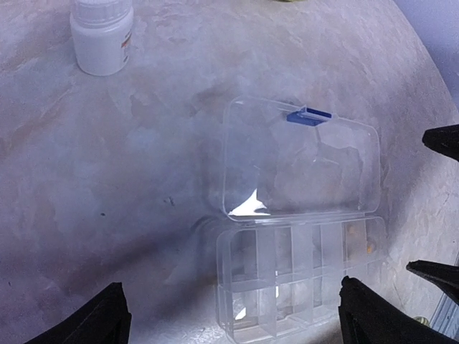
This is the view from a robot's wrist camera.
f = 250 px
left or right the small white pill bottle - Left.
gripper advance to level with the small white pill bottle - 4.6 cm.
